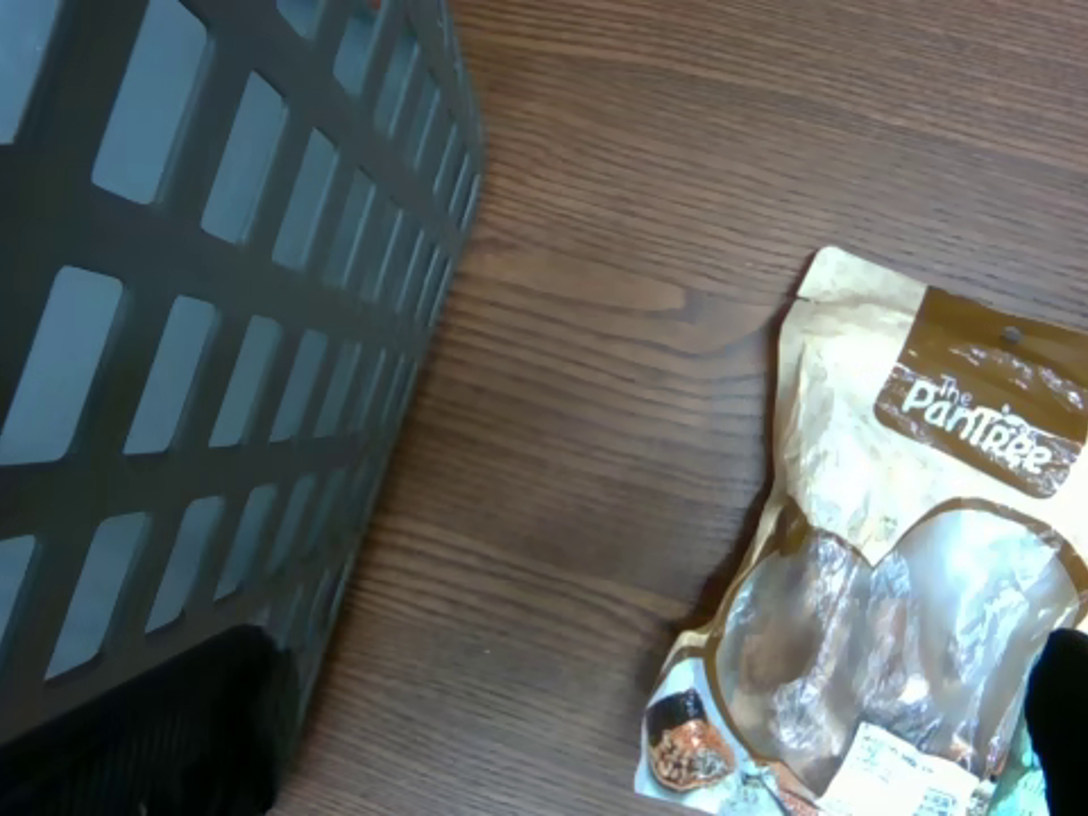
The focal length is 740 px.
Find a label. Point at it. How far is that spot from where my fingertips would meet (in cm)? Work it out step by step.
Where the fingertips would meet: at (629, 670), depth: about 9.5 cm
Label: at (993, 381), depth: about 26.2 cm
Ahead = object depth - fingertip depth = 26.2 - 9.5 = 16.7 cm
Right of the fingertips: about 12.8 cm
Down from the fingertips: about -4.4 cm
Straight-line distance = sqrt(ahead^2 + right^2 + down^2) = sqrt(16.7^2 + 12.8^2 + (-4.4)^2) = 21.5 cm
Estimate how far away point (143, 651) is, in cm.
14.6
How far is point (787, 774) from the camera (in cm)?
26.8
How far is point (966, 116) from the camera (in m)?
0.300
